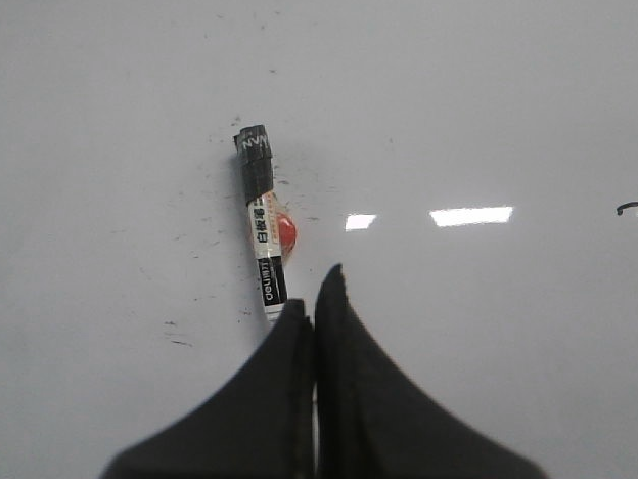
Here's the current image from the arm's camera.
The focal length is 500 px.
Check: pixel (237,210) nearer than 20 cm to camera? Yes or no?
No.
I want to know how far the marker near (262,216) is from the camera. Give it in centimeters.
Roughly 30.2 cm.
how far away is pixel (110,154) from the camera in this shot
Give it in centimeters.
Roughly 32.4 cm.
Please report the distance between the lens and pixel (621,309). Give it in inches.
Roughly 12.8 in.
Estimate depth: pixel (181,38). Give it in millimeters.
Roughly 327 mm.
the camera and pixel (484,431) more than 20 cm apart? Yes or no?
Yes.
